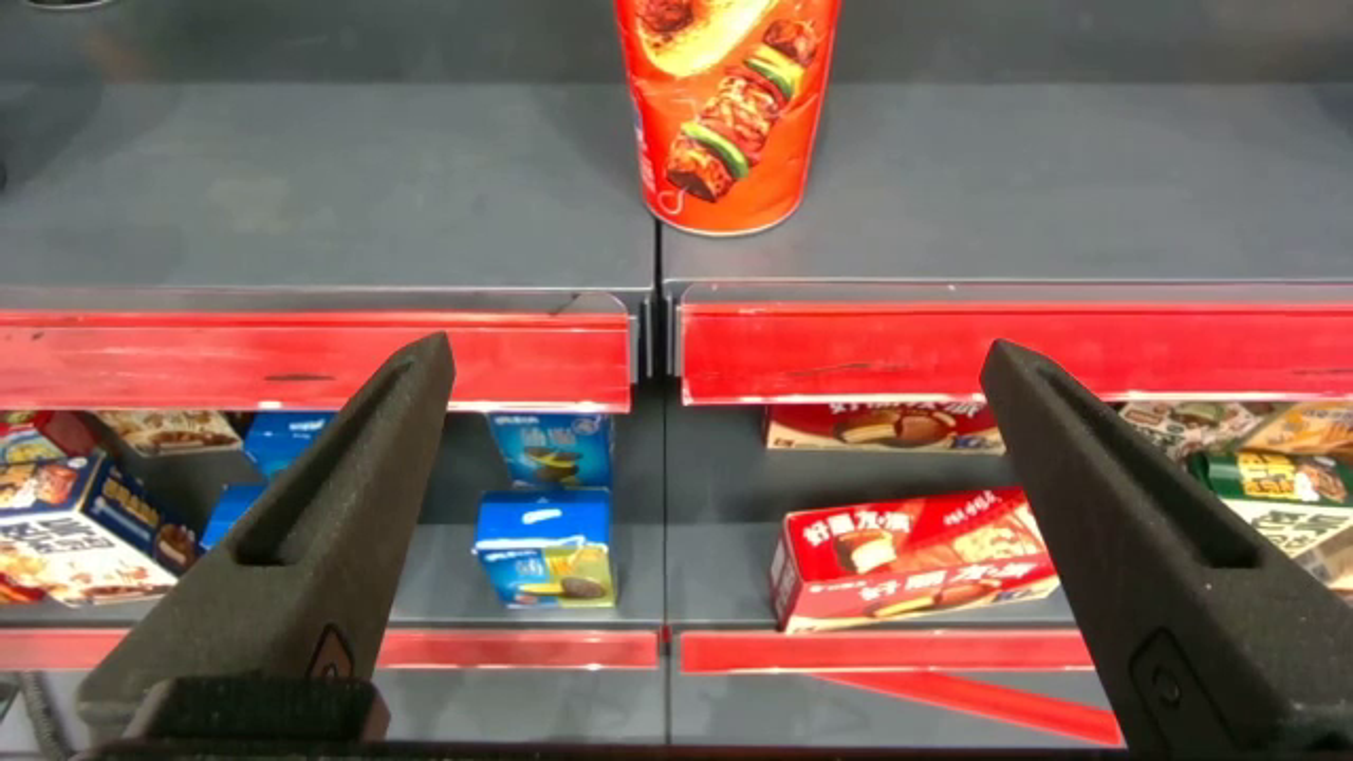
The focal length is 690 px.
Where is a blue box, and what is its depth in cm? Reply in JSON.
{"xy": [542, 535], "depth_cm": 45.2}
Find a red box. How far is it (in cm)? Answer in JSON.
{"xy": [880, 561], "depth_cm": 46.3}
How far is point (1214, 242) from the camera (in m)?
0.253
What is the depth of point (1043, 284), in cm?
24.2
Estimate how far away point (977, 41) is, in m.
0.336
